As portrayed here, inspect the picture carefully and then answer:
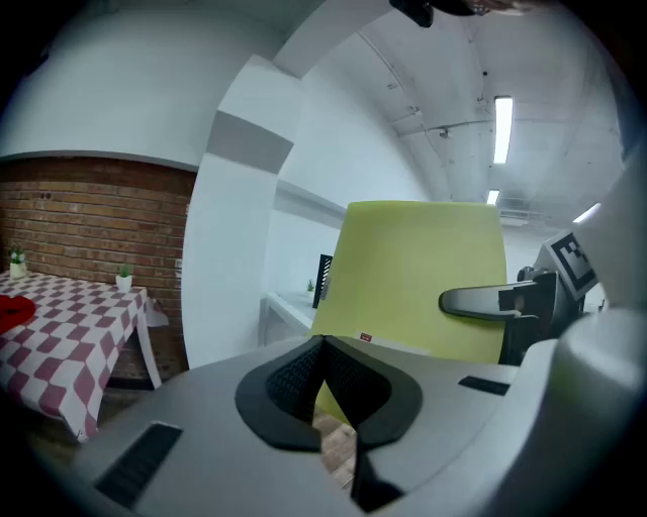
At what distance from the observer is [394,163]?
1849 millimetres

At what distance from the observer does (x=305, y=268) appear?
1.240 meters

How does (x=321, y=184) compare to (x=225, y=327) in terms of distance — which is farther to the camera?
(x=321, y=184)

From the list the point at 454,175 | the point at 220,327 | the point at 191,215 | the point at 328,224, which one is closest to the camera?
the point at 191,215

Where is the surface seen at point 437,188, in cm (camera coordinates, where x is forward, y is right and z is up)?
(311.8, 286.8, 179.1)

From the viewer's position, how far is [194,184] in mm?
601

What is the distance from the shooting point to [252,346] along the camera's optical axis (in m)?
0.811

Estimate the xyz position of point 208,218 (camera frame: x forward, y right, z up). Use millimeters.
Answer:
(612, -543, 193)

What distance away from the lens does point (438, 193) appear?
10.852 ft

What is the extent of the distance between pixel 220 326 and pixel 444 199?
524.5 cm

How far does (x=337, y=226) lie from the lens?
1437 mm

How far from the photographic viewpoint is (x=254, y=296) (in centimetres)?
80.3

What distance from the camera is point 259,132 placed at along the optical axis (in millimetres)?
576

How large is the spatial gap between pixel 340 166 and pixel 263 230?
0.866m

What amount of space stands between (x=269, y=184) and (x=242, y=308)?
0.711 metres

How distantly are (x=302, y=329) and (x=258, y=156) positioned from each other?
891 mm

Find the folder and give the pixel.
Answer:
(425, 274)

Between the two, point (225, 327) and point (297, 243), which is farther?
point (297, 243)
